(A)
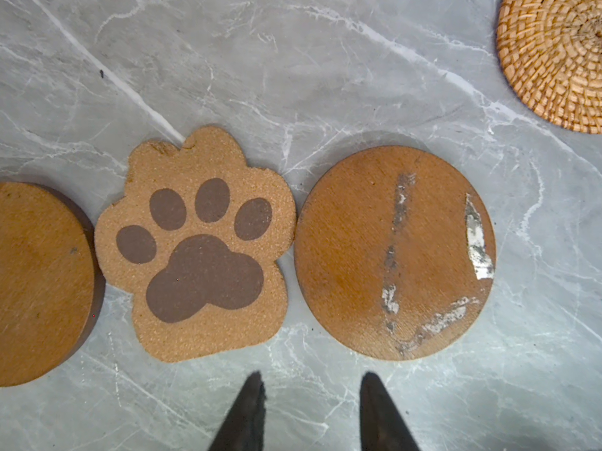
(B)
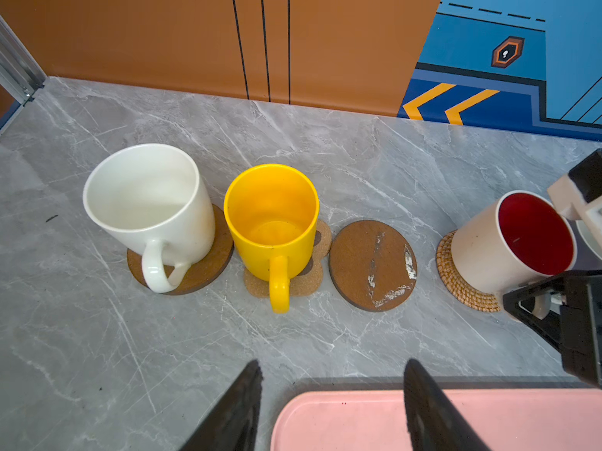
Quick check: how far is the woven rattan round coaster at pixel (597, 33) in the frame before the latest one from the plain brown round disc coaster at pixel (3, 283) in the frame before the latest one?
37 cm.

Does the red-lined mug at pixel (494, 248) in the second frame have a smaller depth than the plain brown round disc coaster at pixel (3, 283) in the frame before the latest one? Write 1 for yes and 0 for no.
0

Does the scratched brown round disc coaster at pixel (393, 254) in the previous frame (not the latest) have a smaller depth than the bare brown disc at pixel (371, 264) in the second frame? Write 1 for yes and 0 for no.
1

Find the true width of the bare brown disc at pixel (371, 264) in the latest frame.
11 cm.

